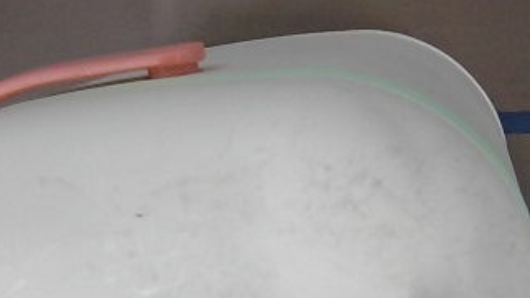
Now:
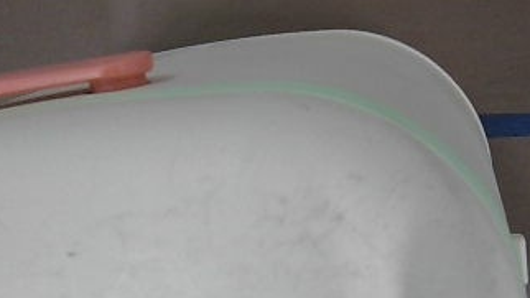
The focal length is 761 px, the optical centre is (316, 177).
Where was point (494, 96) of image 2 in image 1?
[511, 95]
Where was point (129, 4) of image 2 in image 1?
[168, 5]
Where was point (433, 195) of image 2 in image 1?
[460, 166]
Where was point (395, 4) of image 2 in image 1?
[419, 7]
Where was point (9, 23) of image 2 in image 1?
[55, 22]
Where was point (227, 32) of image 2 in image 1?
[260, 32]
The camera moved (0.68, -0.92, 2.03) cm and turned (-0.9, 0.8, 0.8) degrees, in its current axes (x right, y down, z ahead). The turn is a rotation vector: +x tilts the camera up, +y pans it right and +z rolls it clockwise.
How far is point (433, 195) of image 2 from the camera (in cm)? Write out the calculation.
Same point in image 1: (460, 166)
Lens distortion: small
With the camera's turn undone = (460, 166) rotated by (0.9, -0.8, -0.8) degrees = (449, 152)
Disparity in y = 152 − 195 = -43 px
Pixels from centre = 152 − 177 = -25 px
Depth = (focal length × move down − pixels from centre × move ahead) / disparity = (761 × (-0.92) − (-25) × 2.03) / (-43) = (-700.12 − (-50.75)) / (-43) = -649.37 / (-43) = 15.1 cm
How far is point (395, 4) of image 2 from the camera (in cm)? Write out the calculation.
Same point in image 1: (419, 7)
Lens distortion: small
With the camera's turn undone = (419, 7) rotated by (0.9, -0.8, -0.8) degrees = (406, -7)
Disparity in x = 406 − 395 = 11 px
Pixels from centre = 406 − 316 = 90 px
Depth = (focal length × move right − pixels from centre × move ahead) / disparity = (761 × 0.68 − 90 × 2.03) / 11 = (517.48 − 182.7) / 11 = 334.78 / 11 = 30.4 cm
